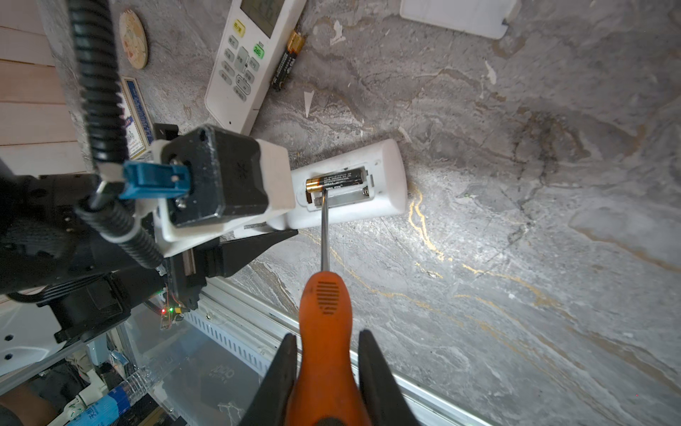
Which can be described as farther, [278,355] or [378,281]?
[378,281]

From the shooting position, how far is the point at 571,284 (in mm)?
143

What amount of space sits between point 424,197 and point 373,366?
12.6 cm

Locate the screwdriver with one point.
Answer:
[324,302]

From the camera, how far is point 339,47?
17.4 cm

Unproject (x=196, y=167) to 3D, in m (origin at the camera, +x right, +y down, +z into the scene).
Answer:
(-0.044, -0.014, 0.081)

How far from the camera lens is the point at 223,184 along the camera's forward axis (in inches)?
3.08

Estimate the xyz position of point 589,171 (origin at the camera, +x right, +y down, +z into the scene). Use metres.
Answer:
(0.141, -0.019, 0.126)

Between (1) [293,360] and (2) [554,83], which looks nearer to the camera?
(1) [293,360]

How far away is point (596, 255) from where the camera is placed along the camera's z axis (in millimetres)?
134

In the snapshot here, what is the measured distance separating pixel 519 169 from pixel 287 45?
0.179 m

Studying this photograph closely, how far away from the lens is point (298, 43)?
7.17 inches

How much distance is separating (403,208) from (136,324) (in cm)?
74.1

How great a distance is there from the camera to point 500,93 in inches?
5.32

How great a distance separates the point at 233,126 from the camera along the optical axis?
22.7 cm

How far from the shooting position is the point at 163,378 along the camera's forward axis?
618 mm

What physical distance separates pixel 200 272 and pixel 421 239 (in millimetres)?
160

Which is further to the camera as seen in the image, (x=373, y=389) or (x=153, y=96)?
(x=153, y=96)
